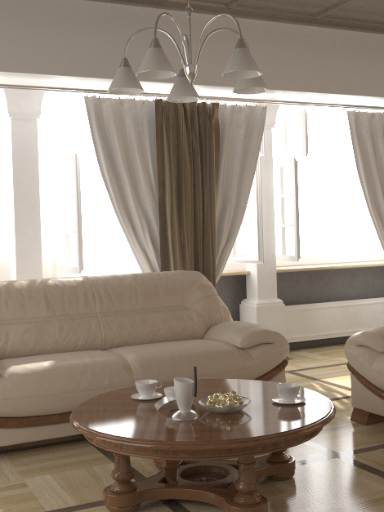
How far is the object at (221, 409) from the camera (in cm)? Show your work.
Edge pixels: (198, 403), (250, 401)
Actual size ≈ 22.5 cm
Apparent size = √((250 − 198)² + (403 − 401)²) = 52 px
Focal length ≈ 720 px
Depth = focal length × actual size ÷ apparent size = 720 × 22.5 ÷ 52 = 311.5 cm
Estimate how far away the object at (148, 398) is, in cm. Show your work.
Edge pixels: (130, 397), (164, 395)
Actual size ≈ 15.7 cm
Apparent size = √((164 − 130)² + (397 − 395)²) = 34 px
Depth = focal length × actual size ÷ apparent size = 720 × 15.7 ÷ 34 = 332.5 cm
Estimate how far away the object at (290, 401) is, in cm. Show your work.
Edge pixels: (272, 402), (305, 399)
Actual size ≈ 14.4 cm
Apparent size = √((305 − 272)² + (402 − 399)²) = 33 px
Depth = focal length × actual size ÷ apparent size = 720 × 14.4 ÷ 33 = 314.2 cm
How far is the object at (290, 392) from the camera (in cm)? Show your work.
Edge pixels: (277, 388), (300, 388)
Actual size ≈ 10.1 cm
Apparent size = 300 − 277 = 23 px
Depth = focal length × actual size ÷ apparent size = 720 × 10.1 ÷ 23 = 316.2 cm
